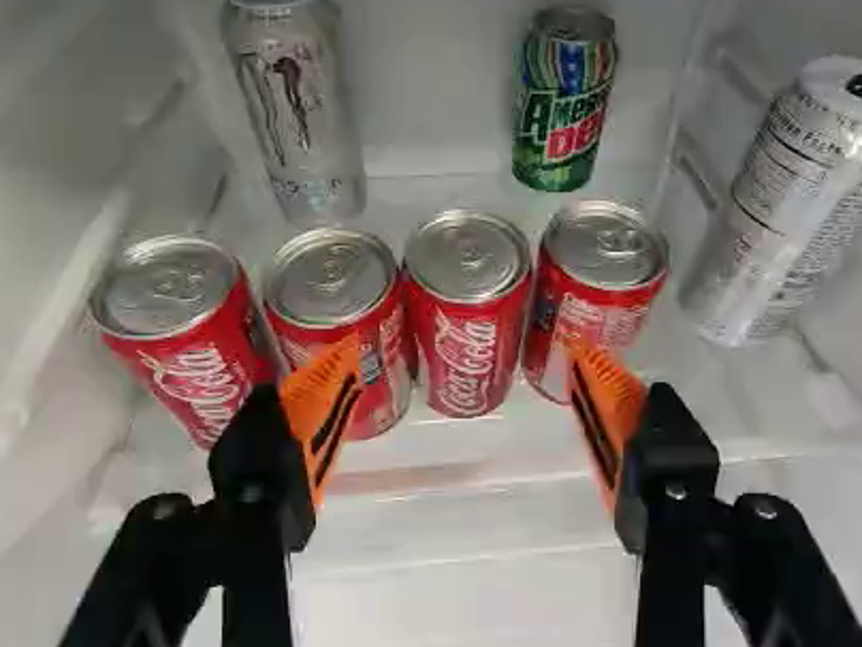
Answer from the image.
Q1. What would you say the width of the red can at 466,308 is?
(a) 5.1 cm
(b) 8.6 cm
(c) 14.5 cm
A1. (a) 5.1 cm

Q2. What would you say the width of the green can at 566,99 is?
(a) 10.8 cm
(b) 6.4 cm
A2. (b) 6.4 cm

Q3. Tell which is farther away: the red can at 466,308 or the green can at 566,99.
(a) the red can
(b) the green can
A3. (b) the green can

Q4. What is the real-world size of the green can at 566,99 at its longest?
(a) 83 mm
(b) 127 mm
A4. (b) 127 mm

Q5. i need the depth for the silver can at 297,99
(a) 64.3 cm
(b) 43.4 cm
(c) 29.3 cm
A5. (c) 29.3 cm

